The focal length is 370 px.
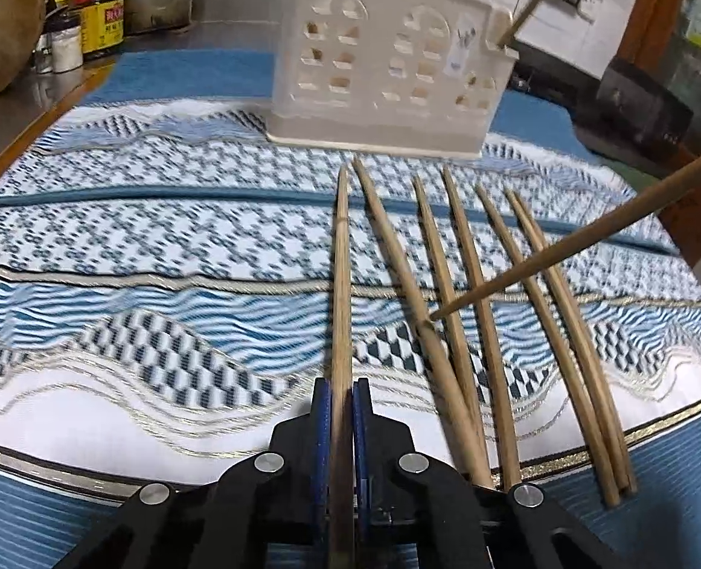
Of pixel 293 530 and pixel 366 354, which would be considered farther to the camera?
pixel 366 354

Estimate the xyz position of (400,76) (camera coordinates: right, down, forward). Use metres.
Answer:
(0.037, -0.151, 0.240)

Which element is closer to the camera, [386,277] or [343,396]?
[343,396]

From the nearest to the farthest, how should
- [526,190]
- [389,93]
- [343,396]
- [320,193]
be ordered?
[343,396], [320,193], [389,93], [526,190]

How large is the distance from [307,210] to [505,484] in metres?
0.178

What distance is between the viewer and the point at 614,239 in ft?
0.938

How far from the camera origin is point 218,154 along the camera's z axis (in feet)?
0.784

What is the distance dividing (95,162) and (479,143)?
1.044 feet

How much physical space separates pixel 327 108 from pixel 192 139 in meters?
0.105

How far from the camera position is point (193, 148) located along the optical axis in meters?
0.243

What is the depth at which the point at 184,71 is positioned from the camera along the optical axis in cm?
35.8

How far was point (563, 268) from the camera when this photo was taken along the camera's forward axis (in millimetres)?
232

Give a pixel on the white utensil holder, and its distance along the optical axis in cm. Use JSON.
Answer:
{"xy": [387, 69], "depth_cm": 23.4}

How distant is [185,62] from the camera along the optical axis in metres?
0.372

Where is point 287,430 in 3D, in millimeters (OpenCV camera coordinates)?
(-17, 40, 95)

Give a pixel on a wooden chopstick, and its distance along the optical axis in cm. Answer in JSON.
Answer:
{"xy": [342, 280], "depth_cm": 17.7}

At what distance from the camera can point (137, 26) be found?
0.602m

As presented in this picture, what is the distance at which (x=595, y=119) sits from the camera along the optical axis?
0.846m

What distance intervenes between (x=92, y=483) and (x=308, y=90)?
26.2 cm
